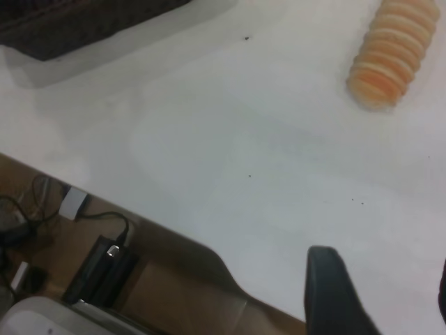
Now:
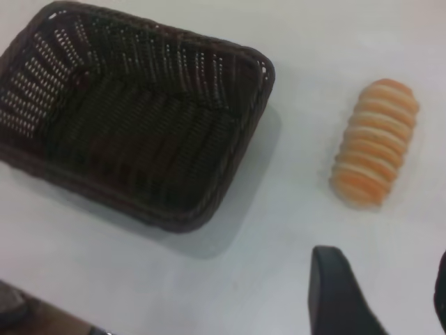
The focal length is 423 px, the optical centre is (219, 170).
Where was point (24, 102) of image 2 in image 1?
out of view
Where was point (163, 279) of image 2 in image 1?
[180, 167]
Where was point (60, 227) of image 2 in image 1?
[80, 116]
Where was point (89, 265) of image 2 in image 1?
[108, 151]
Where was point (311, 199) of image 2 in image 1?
[326, 100]
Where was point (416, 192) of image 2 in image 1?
[428, 96]
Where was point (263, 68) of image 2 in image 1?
out of view
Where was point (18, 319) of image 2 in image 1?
[19, 235]
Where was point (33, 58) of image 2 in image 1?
out of view
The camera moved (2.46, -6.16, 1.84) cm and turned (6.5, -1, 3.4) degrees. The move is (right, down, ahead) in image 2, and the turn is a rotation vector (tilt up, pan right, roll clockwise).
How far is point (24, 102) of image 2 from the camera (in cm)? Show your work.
Same point in image 1: out of view, so can't triangulate
Depth by eye ≈ 49.5 cm
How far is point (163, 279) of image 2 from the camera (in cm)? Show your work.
Same point in image 1: (180, 167)
Lens distortion: small
Corrected for the turn = (180, 167) rotated by (-6.5, 1, -3.4) degrees = (189, 217)
Disparity in y = 217 - 279 = -62 px
Pixels from centre = 217 - 170 = 47 px
Depth = (focal length * move down - pixels from centre * move ahead) / disparity = (423 * (-6.16) - 47 * 1.84) / (-62) = (-2605.68 - 86.48) / (-62) = -2692.16 / (-62) = 43.4 cm
